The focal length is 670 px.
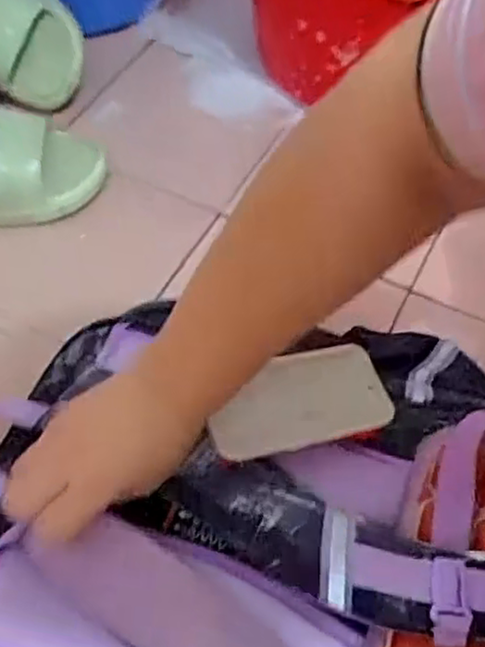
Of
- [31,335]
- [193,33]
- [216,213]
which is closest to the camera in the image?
[31,335]

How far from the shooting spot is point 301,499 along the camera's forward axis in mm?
437

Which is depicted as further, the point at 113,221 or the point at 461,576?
the point at 113,221

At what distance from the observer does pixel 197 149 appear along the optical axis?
2.431 feet

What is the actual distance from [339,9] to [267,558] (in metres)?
0.47

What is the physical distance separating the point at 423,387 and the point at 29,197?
388 millimetres

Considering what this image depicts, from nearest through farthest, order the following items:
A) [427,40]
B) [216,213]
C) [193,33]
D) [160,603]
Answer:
1. [427,40]
2. [160,603]
3. [216,213]
4. [193,33]

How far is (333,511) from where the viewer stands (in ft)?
1.43

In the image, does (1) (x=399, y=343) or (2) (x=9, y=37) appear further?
(2) (x=9, y=37)

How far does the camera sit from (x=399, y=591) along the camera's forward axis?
40.9cm

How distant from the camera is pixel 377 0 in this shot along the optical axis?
0.60 m

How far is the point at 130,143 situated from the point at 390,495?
0.46 metres

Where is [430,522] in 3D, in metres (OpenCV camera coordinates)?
(0.132, 0.139, 0.457)

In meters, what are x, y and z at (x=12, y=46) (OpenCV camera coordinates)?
(-0.223, -0.266, 0.686)

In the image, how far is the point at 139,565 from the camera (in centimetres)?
40.3

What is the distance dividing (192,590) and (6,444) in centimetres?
16.9

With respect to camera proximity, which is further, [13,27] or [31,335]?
[13,27]

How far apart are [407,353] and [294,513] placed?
0.17 metres

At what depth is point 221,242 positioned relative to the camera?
0.37 metres

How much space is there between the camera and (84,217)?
64.0 centimetres

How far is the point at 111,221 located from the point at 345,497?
1.149 ft

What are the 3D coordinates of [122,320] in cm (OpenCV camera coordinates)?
(-9.6, -0.1, 54.0)

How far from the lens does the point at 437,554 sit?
41.7 centimetres
